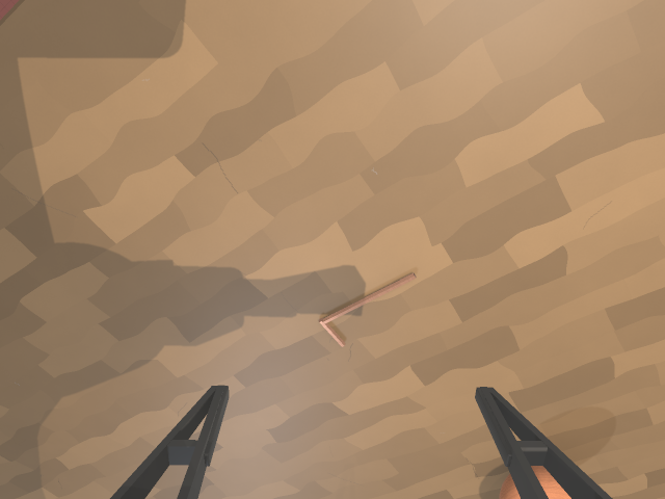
### Can you tell me the distance from the gripper's fingers to the hex key (inches)? A rough figure will do. Leave out the unit.
5

### What lateral offset do the fingertips have to make up to be aligned with pixel column 386, row 304 (inches)? A rough figure will do. Leave out the unit. Positive means right.
+1

### Give the sideways, vertical and forward/back distances from the fingertips to pixel column 325, row 130. (in inches) A rough figure will do. Leave out the unit. Count right and down and forward as positive.
+0, -2, +4

### How much reach is still needed along the approach axis to get level with pixel column 386, row 304 (inches)? A rough figure will do. Leave out the unit.
5

### Check whether pixel column 478, row 230 lies right of the TCP.
Yes.

### How far in front of the end effector tip, along its axis, is pixel column 478, row 230 (inches)? A rough figure will do. Leave out the unit.
5

